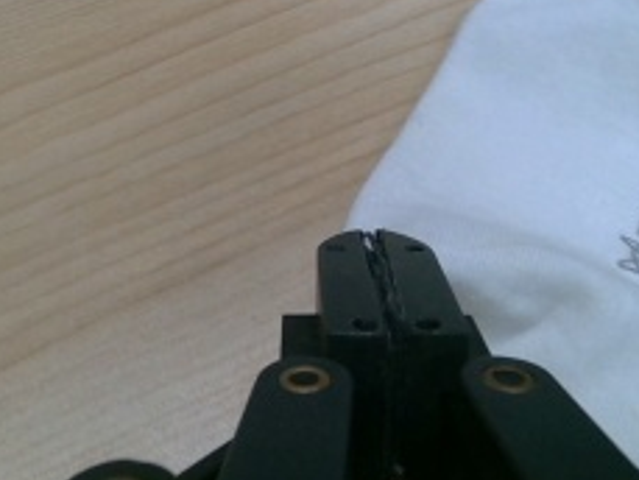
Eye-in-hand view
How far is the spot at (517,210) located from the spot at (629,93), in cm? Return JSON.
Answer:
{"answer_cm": 4.8}
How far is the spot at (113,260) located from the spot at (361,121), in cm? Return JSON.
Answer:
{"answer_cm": 7.1}
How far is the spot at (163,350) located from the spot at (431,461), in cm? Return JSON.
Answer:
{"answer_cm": 7.2}
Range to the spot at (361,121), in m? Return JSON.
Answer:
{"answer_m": 0.157}
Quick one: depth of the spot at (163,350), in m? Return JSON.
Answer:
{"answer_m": 0.132}
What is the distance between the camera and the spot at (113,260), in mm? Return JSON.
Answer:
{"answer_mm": 142}
